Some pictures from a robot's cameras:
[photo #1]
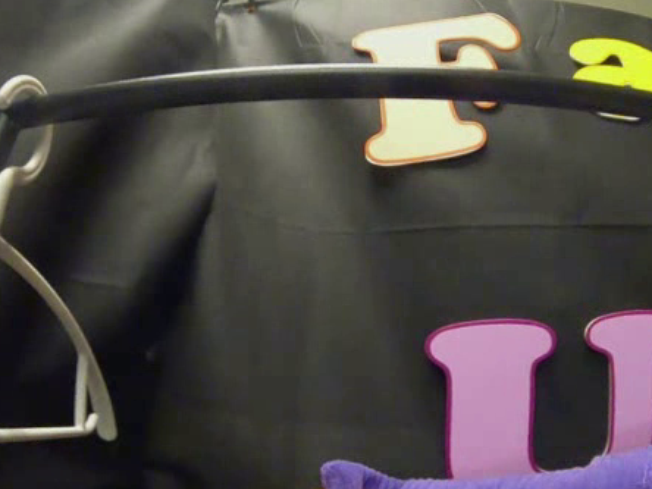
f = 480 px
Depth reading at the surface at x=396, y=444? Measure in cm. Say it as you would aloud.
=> forty-four centimetres
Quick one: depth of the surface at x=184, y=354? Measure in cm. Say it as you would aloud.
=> forty-seven centimetres
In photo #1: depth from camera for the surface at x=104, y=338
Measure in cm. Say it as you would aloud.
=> thirty-nine centimetres
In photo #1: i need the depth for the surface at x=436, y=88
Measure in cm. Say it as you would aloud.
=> eighteen centimetres
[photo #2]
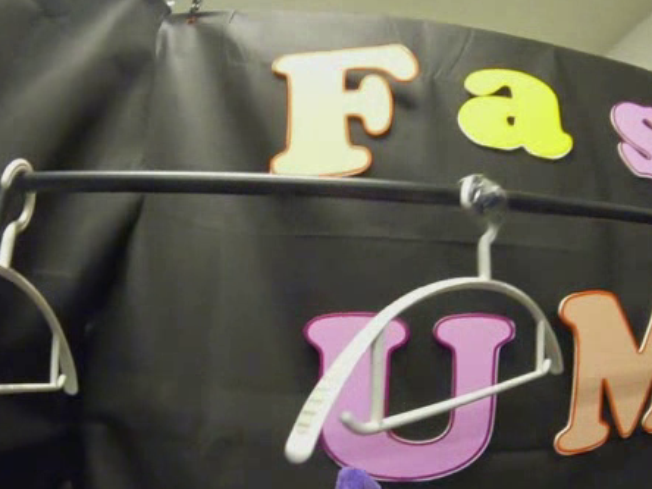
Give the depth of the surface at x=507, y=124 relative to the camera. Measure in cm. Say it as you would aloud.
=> eighty centimetres
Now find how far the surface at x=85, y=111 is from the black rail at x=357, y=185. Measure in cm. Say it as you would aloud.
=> forty-eight centimetres
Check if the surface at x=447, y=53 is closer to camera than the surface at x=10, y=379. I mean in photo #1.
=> no
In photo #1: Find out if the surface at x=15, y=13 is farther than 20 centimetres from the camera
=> yes
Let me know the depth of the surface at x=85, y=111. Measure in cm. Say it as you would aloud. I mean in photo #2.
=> fifty-nine centimetres
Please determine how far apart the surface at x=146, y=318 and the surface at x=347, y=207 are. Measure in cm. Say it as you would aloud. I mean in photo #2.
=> thirty-five centimetres
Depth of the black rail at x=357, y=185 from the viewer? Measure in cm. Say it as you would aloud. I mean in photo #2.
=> thirty-three centimetres
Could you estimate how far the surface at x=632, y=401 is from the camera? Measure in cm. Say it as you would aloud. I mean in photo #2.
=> fifty-nine centimetres
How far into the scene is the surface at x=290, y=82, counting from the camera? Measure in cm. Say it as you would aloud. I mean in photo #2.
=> eighty-two centimetres
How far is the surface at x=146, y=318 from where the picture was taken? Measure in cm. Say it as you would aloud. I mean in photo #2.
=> sixty-one centimetres
